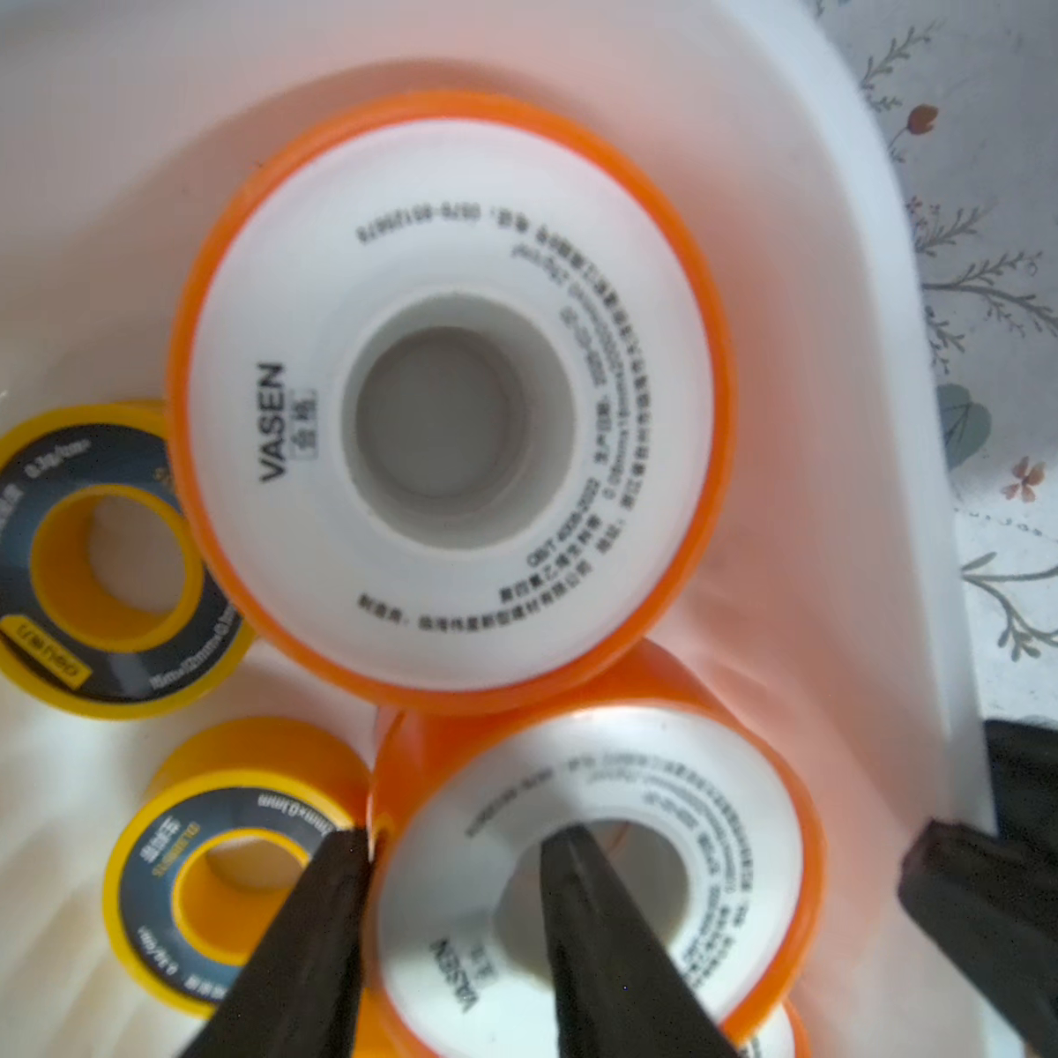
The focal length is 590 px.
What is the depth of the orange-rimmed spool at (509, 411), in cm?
7.0
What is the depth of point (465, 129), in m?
0.065
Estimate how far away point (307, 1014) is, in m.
0.061
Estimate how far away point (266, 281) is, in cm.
6.9
